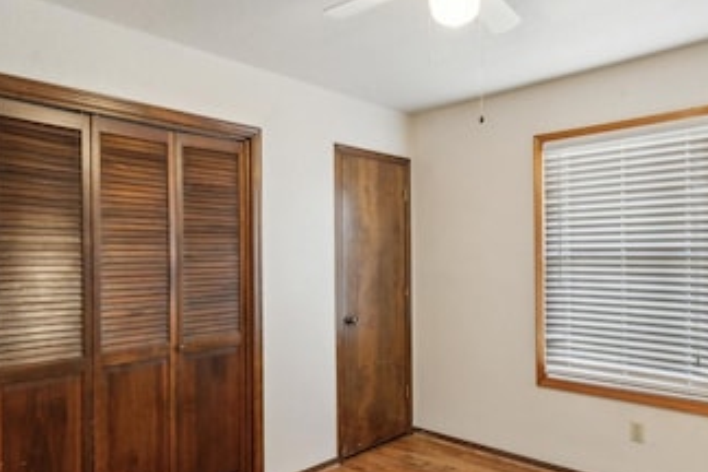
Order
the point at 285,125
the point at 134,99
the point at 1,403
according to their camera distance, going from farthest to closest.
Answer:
the point at 285,125 > the point at 134,99 > the point at 1,403

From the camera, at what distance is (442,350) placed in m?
3.88

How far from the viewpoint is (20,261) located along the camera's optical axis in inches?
98.8

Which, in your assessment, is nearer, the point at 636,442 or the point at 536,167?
the point at 636,442

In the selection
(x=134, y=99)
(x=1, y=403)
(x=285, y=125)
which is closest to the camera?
(x=1, y=403)

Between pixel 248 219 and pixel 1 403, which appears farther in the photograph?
pixel 248 219

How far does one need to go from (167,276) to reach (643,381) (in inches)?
106

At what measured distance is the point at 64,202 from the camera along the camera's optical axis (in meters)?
2.63

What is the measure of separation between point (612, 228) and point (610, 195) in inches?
7.8

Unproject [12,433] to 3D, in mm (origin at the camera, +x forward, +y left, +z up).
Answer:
(2455, 1397, -852)

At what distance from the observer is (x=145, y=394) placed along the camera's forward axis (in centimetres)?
282

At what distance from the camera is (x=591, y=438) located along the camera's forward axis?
294 centimetres

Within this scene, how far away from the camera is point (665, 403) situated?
8.53ft

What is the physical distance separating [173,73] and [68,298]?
4.07 feet

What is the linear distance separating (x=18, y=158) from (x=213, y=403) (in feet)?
4.89

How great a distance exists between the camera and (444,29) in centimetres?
262

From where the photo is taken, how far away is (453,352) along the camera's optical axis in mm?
3799

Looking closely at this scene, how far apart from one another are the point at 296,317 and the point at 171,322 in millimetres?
762

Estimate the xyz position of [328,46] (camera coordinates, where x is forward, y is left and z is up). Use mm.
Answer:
(2931, 88, 992)

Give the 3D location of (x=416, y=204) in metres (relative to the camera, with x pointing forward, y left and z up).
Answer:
(4.12, -0.54, 0.24)

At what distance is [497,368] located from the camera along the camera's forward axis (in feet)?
11.5

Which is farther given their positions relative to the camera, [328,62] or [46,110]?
[328,62]

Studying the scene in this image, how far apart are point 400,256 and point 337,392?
1.14 m
